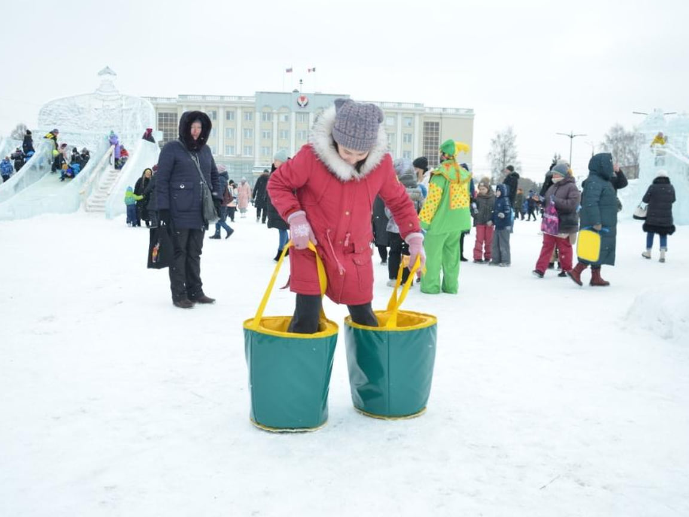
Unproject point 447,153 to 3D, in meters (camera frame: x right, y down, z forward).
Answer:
(1.24, -1.26, 7.25)

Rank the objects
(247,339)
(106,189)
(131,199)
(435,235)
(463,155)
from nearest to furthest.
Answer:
(247,339) → (435,235) → (463,155) → (131,199) → (106,189)

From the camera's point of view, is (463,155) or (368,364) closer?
(368,364)

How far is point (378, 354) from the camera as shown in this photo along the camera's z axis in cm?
305

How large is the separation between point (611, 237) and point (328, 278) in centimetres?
612

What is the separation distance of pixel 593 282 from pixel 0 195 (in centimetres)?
2064

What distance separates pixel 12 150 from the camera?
28026mm

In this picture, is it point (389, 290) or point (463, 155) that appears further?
point (463, 155)

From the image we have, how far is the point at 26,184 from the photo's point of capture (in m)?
23.4

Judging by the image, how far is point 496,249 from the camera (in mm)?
10403

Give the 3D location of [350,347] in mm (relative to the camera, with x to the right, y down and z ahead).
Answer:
(34, 481, 3237)

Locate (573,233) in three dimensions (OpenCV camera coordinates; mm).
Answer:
(3210, -348, 8462)

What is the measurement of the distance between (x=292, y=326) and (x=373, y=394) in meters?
0.55

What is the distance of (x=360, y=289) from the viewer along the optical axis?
3.12 meters

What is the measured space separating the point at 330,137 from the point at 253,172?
236 ft

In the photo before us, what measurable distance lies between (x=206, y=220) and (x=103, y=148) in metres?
21.9

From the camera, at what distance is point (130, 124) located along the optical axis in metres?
30.0

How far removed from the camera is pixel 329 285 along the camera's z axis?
124 inches

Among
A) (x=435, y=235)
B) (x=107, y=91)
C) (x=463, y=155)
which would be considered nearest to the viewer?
(x=435, y=235)

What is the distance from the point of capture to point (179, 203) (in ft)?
19.1

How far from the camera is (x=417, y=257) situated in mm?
3179

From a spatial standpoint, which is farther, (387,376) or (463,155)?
(463,155)

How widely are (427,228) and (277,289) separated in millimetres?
1951
